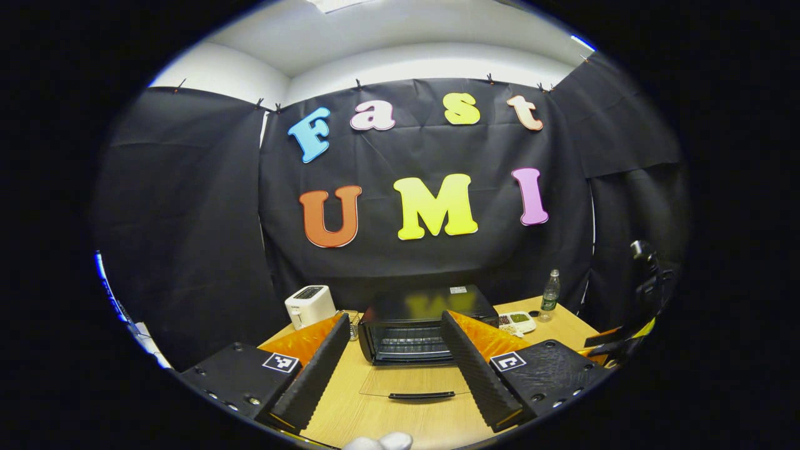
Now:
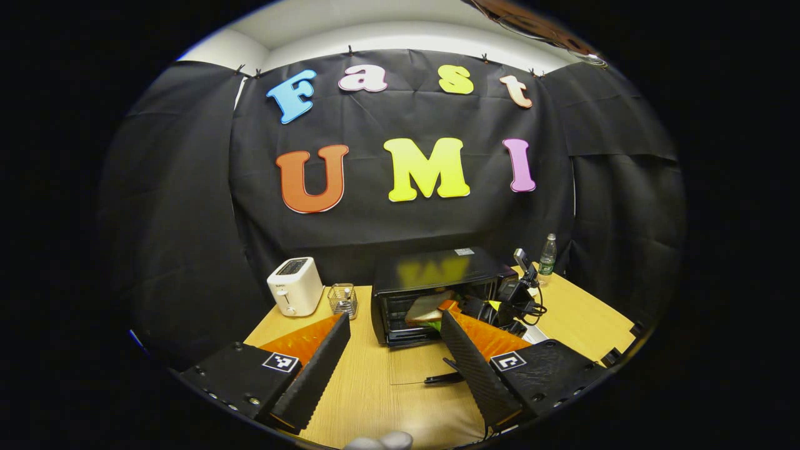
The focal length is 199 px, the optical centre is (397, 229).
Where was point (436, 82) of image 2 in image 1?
[442, 114]
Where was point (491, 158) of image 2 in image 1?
[500, 192]
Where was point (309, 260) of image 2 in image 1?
[324, 288]
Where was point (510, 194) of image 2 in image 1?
[520, 228]
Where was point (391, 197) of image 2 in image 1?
[400, 236]
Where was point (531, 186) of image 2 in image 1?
[543, 218]
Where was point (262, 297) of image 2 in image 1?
[283, 317]
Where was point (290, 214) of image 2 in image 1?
[311, 247]
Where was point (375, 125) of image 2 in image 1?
[385, 165]
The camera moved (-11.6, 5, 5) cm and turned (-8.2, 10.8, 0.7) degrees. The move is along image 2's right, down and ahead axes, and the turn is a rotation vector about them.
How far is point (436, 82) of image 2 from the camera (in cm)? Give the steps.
Match in image 1: (442, 114)
Lens distortion: too large to triangulate
Estimated depth ≈ 68.4 cm
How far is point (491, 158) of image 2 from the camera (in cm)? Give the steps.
Match in image 1: (500, 192)
Lens distortion: too large to triangulate
Estimated depth ≈ 75.9 cm
